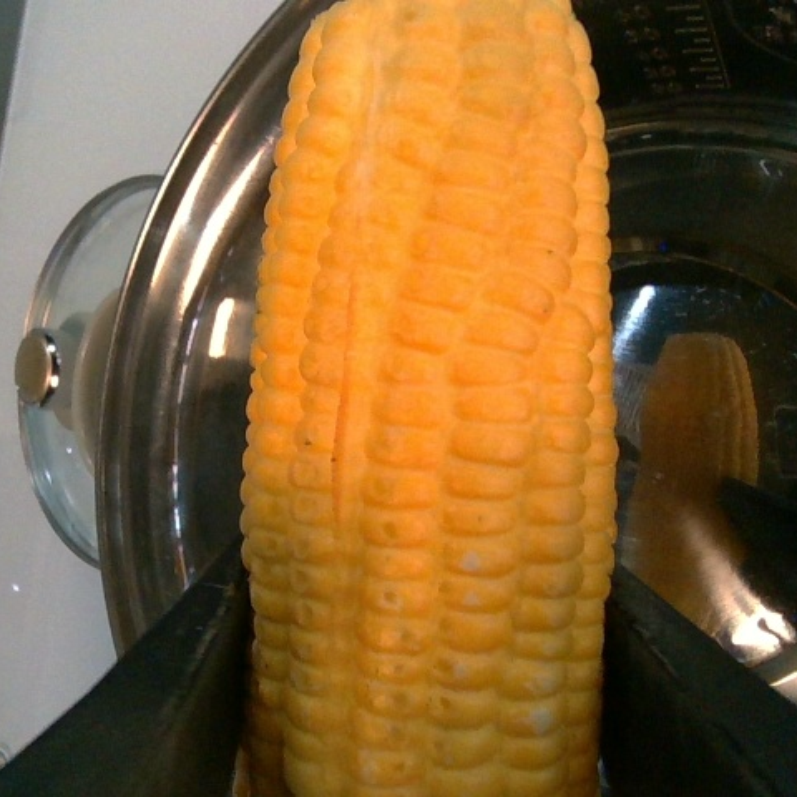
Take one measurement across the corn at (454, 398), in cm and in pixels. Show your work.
Actual span ≈ 4.3 cm
Endpoints: (251, 395), (613, 401)
Span in pixels = √((613 − 251)² + (401 − 395)²) = 362 px
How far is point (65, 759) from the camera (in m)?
0.06
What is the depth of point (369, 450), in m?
0.07
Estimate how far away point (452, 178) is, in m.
0.07
